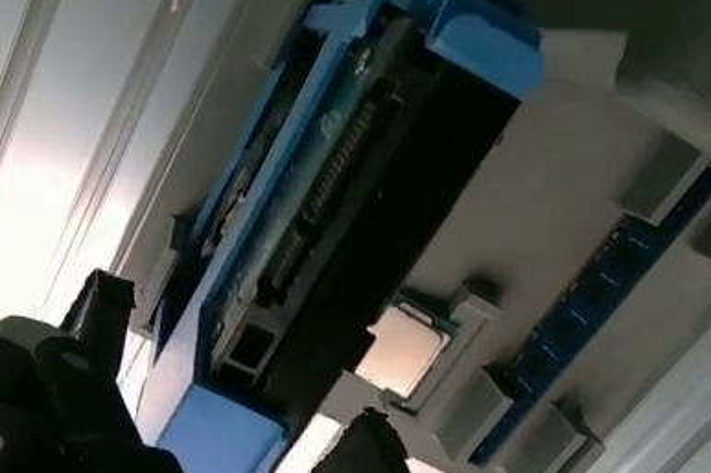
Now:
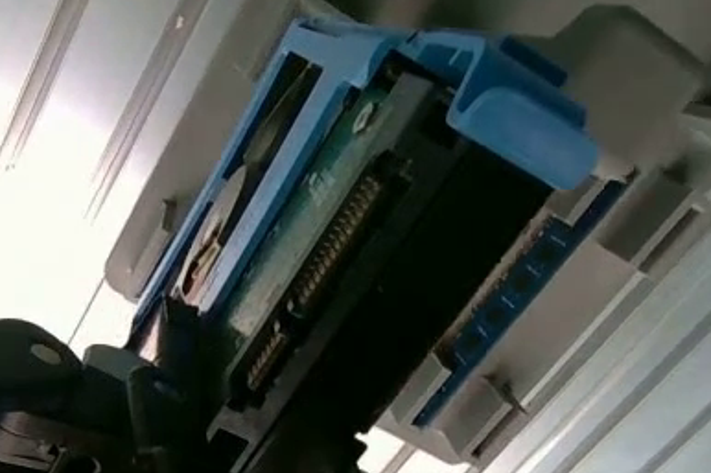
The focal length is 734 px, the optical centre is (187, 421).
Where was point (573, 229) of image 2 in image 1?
[659, 229]
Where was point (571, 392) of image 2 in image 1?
[646, 417]
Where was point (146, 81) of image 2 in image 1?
[141, 69]
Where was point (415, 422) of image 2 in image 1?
[472, 458]
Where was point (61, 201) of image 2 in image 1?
[49, 215]
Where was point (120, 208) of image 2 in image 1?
[116, 221]
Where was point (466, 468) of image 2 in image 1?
out of view
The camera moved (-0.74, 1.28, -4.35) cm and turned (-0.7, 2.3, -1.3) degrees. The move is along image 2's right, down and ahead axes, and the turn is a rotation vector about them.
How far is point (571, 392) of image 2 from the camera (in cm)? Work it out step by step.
In image 1: (646, 417)
Lens distortion: small
Corrected for the turn = (646, 417) rotated by (0.7, -2.3, 1.3) degrees = (606, 418)
Disparity in x = 606 - 571 = 35 px
Pixels from centre = 606 - 187 = 419 px
Depth = (focal length * move right - pixels from centre * move ahead) / disparity = (734 * (-0.74) - 419 * (-4.35)) / 35 = (-543.16 - (-1822.65)) / 35 = 1279.49 / 35 = 36.6 cm
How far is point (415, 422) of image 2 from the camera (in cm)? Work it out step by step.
In image 1: (472, 458)
Lens distortion: small
Corrected for the turn = (472, 458) rotated by (0.7, -2.3, 1.3) degrees = (438, 455)
Disparity in y = 455 - 422 = 33 px
Pixels from centre = 455 - 421 = 34 px
Depth = (focal length * move down - pixels from centre * move ahead) / disparity = (734 * 1.28 - 34 * (-4.35)) / 33 = (939.52 - (-147.9)) / 33 = 1087.42 / 33 = 33.0 cm
